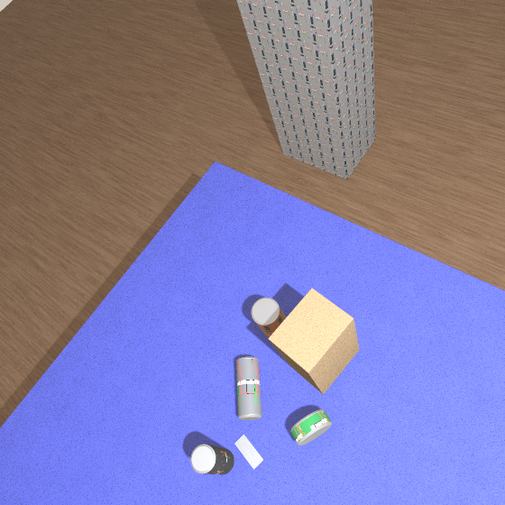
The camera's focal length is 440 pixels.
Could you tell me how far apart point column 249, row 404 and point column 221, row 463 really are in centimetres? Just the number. 13.3
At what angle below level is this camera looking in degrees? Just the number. 59
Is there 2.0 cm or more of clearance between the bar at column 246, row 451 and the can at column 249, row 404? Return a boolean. True
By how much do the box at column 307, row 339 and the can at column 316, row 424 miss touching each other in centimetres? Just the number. 3.8
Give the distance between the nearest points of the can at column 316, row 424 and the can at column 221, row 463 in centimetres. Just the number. 14.4
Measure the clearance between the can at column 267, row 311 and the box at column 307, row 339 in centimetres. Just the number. 5.6
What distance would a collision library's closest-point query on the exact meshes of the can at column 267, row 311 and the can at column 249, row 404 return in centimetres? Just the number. 6.0
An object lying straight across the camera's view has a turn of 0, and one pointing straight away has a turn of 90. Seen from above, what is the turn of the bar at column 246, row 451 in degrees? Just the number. 49
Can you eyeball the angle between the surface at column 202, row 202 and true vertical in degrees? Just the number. 90
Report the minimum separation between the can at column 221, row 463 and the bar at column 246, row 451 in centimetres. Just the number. 1.6
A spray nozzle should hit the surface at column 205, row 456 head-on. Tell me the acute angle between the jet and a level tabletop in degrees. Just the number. 90
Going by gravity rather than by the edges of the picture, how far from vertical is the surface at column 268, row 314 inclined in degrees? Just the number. 90
